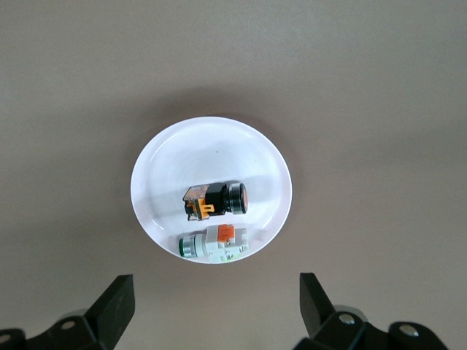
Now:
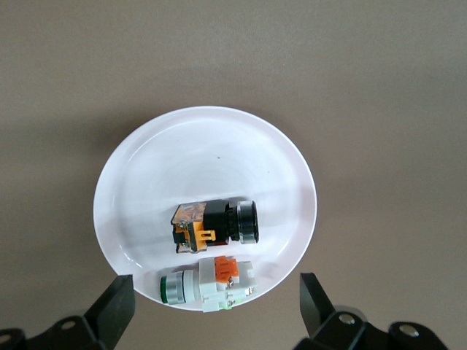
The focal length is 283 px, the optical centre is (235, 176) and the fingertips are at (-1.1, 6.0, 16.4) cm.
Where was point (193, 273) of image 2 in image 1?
[202, 236]
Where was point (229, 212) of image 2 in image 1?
[223, 192]
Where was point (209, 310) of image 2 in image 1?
[214, 262]
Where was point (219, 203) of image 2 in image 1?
[218, 185]
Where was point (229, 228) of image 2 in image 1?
[223, 203]
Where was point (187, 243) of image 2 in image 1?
[195, 213]
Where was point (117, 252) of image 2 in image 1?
[148, 221]
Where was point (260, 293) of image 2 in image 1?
[252, 251]
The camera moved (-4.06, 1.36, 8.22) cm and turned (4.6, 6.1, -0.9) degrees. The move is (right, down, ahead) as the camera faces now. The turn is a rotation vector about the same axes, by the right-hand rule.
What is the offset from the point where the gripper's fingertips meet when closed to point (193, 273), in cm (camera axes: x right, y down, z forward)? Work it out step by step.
In image 1: (202, 236)
Lens distortion: small
Corrected for the turn = (202, 236) rotated by (-4.6, -6.1, 0.9) degrees = (169, 261)
Disparity in x = 169 - 193 = -24 px
Pixels from centre = 169 - 235 = -66 px
Depth = (focal length · move right - pixels from centre · move ahead) / disparity = (283 · (-4.06) - (-66) · 8.22) / (-24) = (-1148.98 - (-542.52)) / (-24) = -606.46 / (-24) = 25.3 cm
Right of the camera = (x - centre x) · depth / focal length = (193 - 235) · 25.3 / 283 = -3.8 cm
Down from the camera = (y - centre y) · depth / focal length = (273 - 176) · 25.3 / 283 = 8.7 cm
From the fingertips = (right, down, depth) - fingertips = (-3.8, 8.7, 25.3) - (-1.1, 6.0, 16.4) = (-2.7, 2.7, 8.9) cm
Between the fingers? no
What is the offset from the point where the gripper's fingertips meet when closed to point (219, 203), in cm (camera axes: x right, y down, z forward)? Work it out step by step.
In image 1: (218, 185)
Lens distortion: small
Corrected for the turn = (218, 185) rotated by (-4.6, -6.1, 0.9) degrees = (187, 208)
Disparity in x = 187 - 219 = -32 px
Pixels from centre = 187 - 235 = -48 px
Depth = (focal length · move right - pixels from centre · move ahead) / disparity = (283 · (-4.06) - (-48) · 8.22) / (-32) = (-1148.98 - (-394.56)) / (-32) = -754.42 / (-32) = 23.6 cm
Right of the camera = (x - centre x) · depth / focal length = (219 - 235) · 23.6 / 283 = -1.3 cm
Down from the camera = (y - centre y) · depth / focal length = (203 - 176) · 23.6 / 283 = 2.3 cm
From the fingertips = (right, down, depth) - fingertips = (-1.3, 2.3, 23.6) - (-1.1, 6.0, 16.4) = (-0.2, -3.7, 7.2) cm
Between the fingers? no
